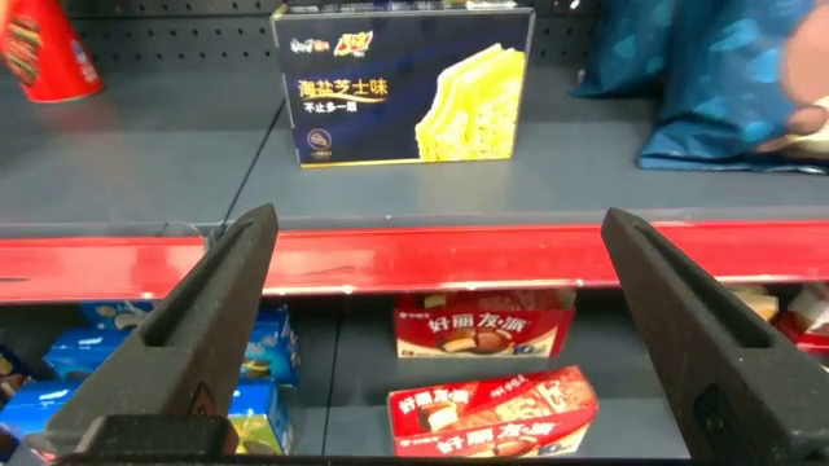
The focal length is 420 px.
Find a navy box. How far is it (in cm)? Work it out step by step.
Position in the image: (404, 84)
Opposite edges: (283, 87), (525, 78)
Span in pixels = sqrt((525 - 283)^2 + (87 - 78)^2) = 242 px
Physical span ≈ 18.8 cm
Depth = focal length * physical span / span in pixels = 420 * 18.8 / 242 = 32.6 cm
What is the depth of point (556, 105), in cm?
44.2
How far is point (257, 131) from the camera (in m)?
0.401
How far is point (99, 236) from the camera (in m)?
0.294
